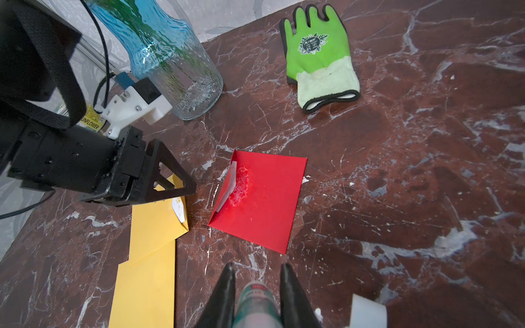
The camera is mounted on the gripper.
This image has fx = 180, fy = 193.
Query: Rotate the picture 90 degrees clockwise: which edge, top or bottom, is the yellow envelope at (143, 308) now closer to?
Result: top
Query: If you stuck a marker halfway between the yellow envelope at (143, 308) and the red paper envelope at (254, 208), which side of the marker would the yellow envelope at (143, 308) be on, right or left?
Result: left
